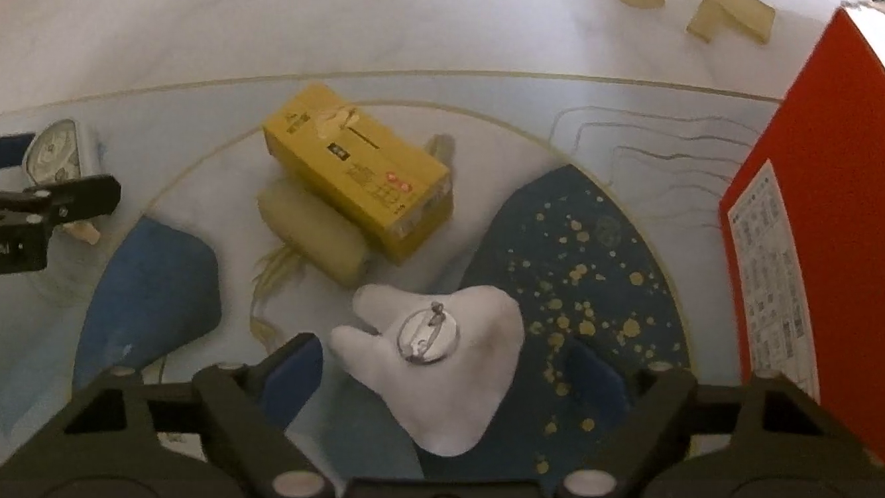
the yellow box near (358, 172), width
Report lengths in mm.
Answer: Approx. 35 millimeters
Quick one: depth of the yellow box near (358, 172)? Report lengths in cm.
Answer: Approx. 16.9 centimeters
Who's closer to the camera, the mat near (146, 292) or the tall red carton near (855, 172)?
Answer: The tall red carton
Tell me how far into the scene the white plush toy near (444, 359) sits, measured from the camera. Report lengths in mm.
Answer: Approx. 141 millimeters
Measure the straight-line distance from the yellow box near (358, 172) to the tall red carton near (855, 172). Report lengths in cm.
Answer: Approx. 15.9 centimeters
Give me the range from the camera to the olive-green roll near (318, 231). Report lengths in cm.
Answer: Approx. 17.1 centimeters
